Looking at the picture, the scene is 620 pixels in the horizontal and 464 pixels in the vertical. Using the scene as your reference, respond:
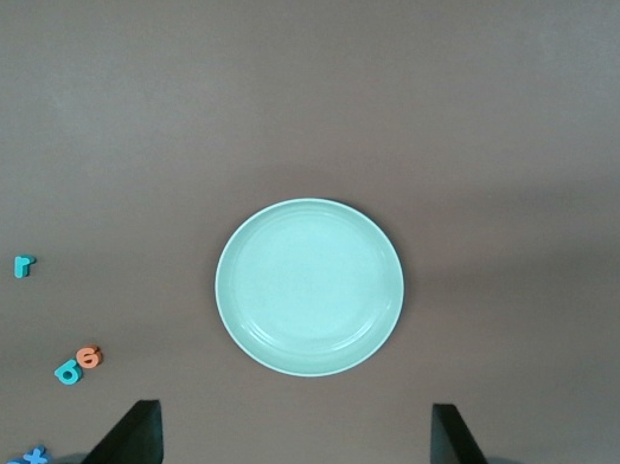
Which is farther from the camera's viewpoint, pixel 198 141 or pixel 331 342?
pixel 331 342

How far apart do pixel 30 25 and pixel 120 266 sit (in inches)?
10.04

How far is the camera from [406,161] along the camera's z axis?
47.2 cm

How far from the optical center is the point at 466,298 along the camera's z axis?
50.0 cm

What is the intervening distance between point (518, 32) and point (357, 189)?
0.716 ft

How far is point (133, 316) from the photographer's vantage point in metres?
0.527

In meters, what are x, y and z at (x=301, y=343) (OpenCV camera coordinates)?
(-0.009, 0.127, 0.516)

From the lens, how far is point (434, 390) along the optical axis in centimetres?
52.6

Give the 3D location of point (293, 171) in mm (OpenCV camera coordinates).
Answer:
(-17, -63, 481)

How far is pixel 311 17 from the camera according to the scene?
0.448 m

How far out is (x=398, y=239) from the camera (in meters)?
0.490

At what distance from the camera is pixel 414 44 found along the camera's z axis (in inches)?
17.62

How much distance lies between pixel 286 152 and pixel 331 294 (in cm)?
16.1

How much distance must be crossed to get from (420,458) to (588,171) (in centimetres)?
38.5

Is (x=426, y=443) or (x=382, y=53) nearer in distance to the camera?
(x=382, y=53)

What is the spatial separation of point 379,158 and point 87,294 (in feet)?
1.177

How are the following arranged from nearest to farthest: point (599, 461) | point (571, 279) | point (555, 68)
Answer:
point (555, 68) → point (571, 279) → point (599, 461)

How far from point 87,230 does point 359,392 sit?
0.357 meters

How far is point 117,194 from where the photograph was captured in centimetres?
49.8

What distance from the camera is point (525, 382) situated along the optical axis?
518mm

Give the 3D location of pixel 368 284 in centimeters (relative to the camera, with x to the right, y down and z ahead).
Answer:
(6.4, 5.8, 49.9)

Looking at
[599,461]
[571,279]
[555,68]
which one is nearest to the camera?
[555,68]

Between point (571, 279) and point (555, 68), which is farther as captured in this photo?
point (571, 279)
